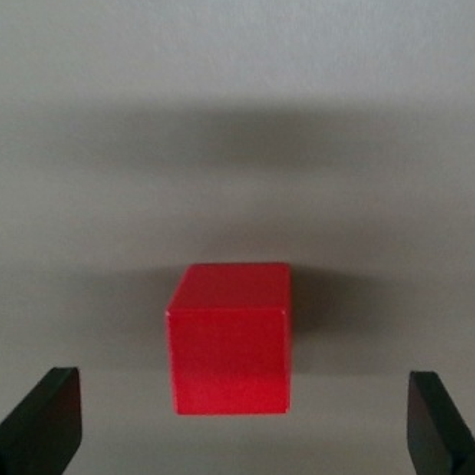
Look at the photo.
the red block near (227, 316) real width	5.0 cm
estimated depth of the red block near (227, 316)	22.4 cm
